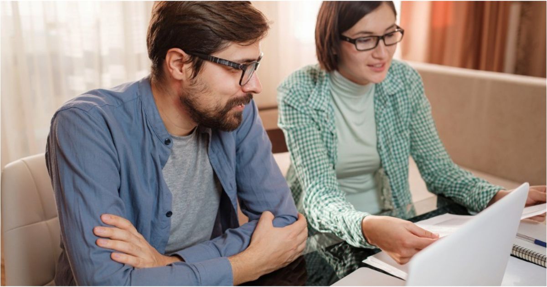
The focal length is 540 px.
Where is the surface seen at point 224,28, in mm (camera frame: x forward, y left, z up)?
(1088, 97, 232)

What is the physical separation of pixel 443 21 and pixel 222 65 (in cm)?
276

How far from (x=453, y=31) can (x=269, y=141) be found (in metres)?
2.55

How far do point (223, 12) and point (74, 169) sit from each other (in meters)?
0.42

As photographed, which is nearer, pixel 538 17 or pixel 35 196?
pixel 35 196

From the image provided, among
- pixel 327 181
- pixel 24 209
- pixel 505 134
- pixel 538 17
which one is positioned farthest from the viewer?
pixel 538 17

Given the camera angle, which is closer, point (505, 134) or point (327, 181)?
point (327, 181)

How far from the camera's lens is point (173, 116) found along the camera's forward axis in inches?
46.8

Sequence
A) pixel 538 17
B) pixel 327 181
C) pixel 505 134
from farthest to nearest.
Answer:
1. pixel 538 17
2. pixel 505 134
3. pixel 327 181

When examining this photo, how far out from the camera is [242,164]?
1289 millimetres

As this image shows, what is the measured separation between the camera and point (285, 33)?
3.28 meters

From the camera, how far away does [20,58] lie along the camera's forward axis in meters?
2.43

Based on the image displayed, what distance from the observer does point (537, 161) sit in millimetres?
2312

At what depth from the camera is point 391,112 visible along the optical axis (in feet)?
5.57

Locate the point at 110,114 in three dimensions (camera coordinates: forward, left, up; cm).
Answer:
(110, 33, 6)

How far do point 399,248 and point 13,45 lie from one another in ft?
6.79

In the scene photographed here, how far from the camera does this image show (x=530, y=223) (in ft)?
3.98

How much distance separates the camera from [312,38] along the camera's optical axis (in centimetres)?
343

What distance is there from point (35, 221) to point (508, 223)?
98 centimetres

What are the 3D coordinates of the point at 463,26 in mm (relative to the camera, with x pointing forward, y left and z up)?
(3463, -1211, 749)

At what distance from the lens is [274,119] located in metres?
3.03

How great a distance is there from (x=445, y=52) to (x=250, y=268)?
289 cm
